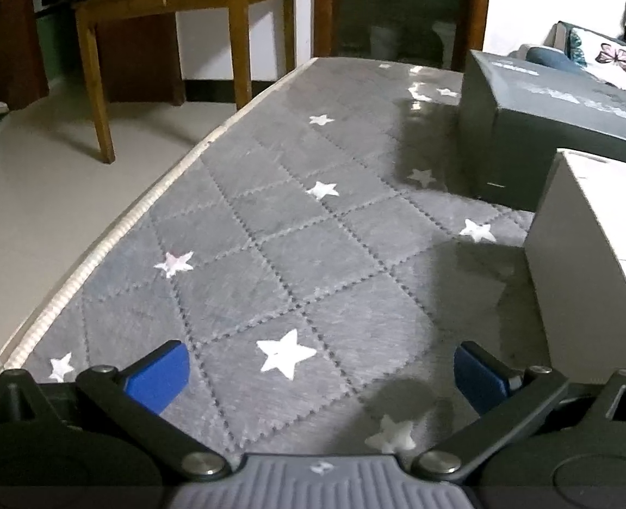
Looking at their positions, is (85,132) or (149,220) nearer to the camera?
(149,220)

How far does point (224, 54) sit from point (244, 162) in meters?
2.036

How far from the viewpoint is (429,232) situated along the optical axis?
0.238 m

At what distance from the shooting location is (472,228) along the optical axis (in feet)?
0.792

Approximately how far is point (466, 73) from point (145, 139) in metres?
1.842

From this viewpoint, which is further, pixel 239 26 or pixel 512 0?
pixel 512 0

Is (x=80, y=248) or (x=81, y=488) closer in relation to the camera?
(x=81, y=488)

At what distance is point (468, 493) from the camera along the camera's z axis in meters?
0.051

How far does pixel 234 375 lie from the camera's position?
0.165 m

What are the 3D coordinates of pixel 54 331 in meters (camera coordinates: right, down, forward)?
(-0.135, 0.040, 0.178)

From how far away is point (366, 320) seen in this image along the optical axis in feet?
0.617

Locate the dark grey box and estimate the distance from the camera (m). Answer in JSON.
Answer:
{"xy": [581, 125], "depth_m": 0.214}

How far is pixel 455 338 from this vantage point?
0.178 m

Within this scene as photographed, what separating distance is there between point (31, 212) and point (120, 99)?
1.255m

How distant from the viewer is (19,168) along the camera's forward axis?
5.651 ft

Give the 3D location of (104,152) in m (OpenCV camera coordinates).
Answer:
(-0.954, -0.462, 1.639)

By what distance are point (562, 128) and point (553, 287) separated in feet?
0.375

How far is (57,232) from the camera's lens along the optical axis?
130.5 cm
